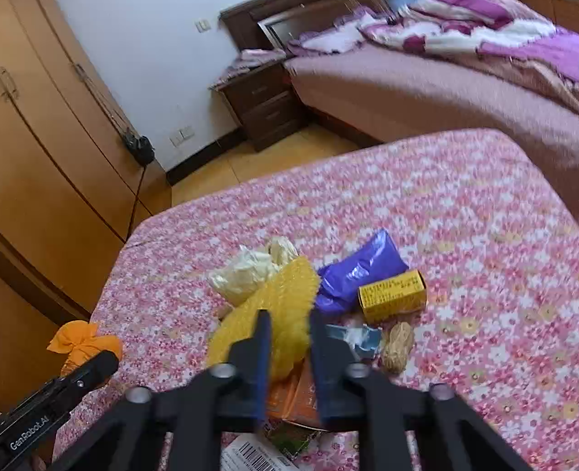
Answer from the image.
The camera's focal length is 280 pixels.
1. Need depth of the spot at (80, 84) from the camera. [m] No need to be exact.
It's roughly 1.01 m from the lens.
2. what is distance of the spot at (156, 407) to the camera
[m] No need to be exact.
Looks like 0.06 m.
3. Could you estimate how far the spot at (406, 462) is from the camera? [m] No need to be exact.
Roughly 0.04 m.
